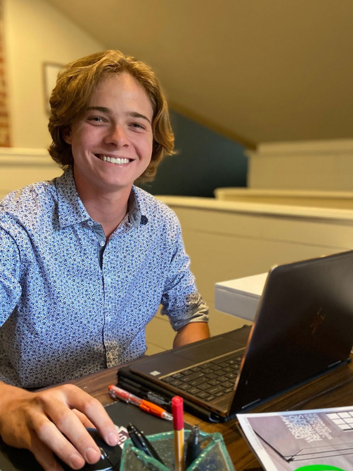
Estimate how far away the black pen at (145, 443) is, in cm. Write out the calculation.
Edge pixels: (132, 424), (160, 463)
True span across the view: about 5.0 cm
Span in pixels = sqrt((160 - 132)^2 + (463 - 424)^2) = 48 px
Focal length: about 500 px
Distance = focal length * true span / span in pixels = 500 * 5.0 / 48 = 52.1 cm
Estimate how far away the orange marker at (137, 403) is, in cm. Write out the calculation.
Edge pixels: (108, 389), (172, 419)
True span across the view: about 11.0 cm
Span in pixels = sqrt((172 - 108)^2 + (419 - 389)^2) = 71 px
Distance = focal length * true span / span in pixels = 500 * 11.0 / 71 = 77.5 cm
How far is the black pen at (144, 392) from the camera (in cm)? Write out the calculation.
Edge pixels: (118, 380), (171, 404)
True span across the view: about 9.3 cm
Span in pixels = sqrt((171 - 118)^2 + (404 - 380)^2) = 58 px
Distance = focal length * true span / span in pixels = 500 * 9.3 / 58 = 80.2 cm
